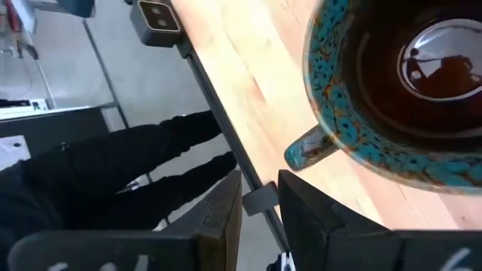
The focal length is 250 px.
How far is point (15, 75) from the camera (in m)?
3.486
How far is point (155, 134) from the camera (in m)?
0.709
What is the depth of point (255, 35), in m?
0.247
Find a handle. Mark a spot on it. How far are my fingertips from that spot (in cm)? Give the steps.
Where the fingertips would meet: at (262, 179), depth ≈ 10.9 cm
Handle: at (312, 147), depth ≈ 12.3 cm
Ahead = object depth − fingertip depth = 12.3 − 10.9 = 1.4 cm
Right of the fingertips ≈ 2.6 cm
Down from the fingertips ≈ -1.4 cm
Straight-line distance = √(ahead² + right² + down²) = √(1.4² + 2.6² + (-1.4)²) = 3.3 cm
